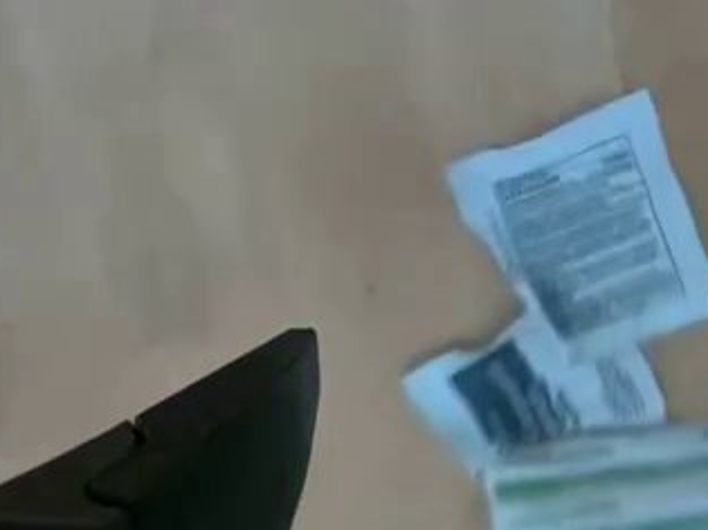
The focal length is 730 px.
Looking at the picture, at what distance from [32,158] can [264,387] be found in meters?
0.126

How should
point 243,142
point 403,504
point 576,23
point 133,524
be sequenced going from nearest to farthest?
point 133,524, point 576,23, point 243,142, point 403,504

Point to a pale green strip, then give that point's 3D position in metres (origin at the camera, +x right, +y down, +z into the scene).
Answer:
[634, 501], at (0.071, 0.060, 0.179)

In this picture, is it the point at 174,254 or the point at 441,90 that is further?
the point at 174,254

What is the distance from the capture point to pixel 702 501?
0.177 meters

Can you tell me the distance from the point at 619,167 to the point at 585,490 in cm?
8.3

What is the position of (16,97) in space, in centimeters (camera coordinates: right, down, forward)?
(-7.9, -4.0, 18.2)

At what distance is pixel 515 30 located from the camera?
154 mm

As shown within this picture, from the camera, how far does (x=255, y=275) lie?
184mm

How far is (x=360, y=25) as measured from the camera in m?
0.161

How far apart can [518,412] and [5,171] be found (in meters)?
0.138

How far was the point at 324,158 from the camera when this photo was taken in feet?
0.564

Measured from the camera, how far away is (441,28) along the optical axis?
0.157m

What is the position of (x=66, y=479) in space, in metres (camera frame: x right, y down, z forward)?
(-0.025, 0.019, 0.068)

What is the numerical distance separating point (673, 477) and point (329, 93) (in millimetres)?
127

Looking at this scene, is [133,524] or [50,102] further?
[50,102]

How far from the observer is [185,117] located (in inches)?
6.91

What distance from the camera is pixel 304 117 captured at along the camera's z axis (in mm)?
170
